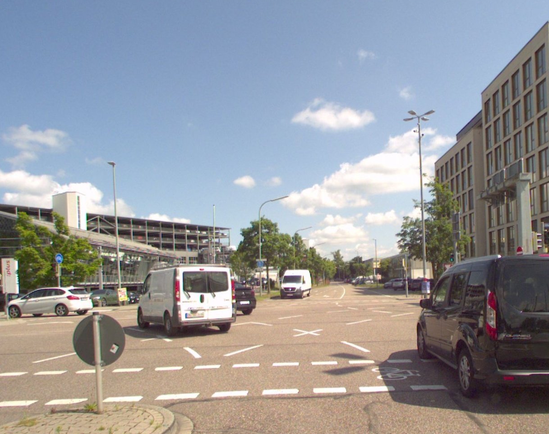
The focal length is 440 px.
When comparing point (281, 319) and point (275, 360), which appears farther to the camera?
point (281, 319)

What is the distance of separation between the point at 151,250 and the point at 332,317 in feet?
203

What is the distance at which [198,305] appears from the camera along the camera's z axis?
12.2 metres

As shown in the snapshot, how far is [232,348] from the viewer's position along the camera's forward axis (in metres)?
9.79

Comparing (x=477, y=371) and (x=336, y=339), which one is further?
(x=336, y=339)

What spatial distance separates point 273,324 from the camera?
47.8ft

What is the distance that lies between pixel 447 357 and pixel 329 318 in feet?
31.5

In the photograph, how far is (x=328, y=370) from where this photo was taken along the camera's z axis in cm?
702

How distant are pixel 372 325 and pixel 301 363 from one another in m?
6.06

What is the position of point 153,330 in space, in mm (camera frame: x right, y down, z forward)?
(-3832, 3638, 14401)

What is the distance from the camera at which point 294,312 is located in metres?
18.8

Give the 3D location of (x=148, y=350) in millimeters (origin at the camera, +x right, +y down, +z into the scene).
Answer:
(-2789, 3006, 10019)

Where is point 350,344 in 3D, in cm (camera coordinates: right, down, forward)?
(176, 287, 960)

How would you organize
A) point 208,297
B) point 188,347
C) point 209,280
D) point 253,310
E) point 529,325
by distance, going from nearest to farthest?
point 529,325 → point 188,347 → point 208,297 → point 209,280 → point 253,310

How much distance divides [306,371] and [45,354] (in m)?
6.49

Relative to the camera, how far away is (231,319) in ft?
40.7

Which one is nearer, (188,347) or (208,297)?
(188,347)

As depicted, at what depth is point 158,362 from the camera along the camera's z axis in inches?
339

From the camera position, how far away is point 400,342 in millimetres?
9538

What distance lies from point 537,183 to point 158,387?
160 feet

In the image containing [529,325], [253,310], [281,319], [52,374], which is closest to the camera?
[529,325]

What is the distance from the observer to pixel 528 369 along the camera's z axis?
4238 millimetres

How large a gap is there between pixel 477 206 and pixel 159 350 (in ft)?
200
